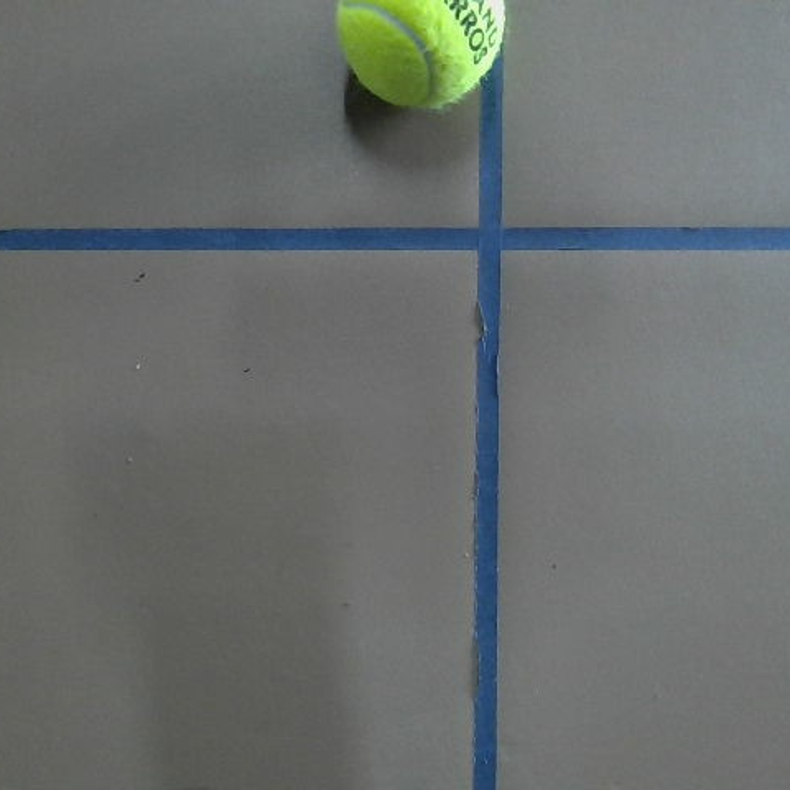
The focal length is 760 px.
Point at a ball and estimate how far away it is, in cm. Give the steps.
Pixel: (418, 53)
Opposite edges: (344, 54), (496, 54)
Apparent size = 496 - 344 = 152 px
Actual size ≈ 6.1 cm
Distance = focal length × actual size / apparent size = 760 × 6.1 / 152 = 30.5 cm
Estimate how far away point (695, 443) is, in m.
0.34
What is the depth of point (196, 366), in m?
0.35
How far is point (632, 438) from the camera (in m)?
0.34
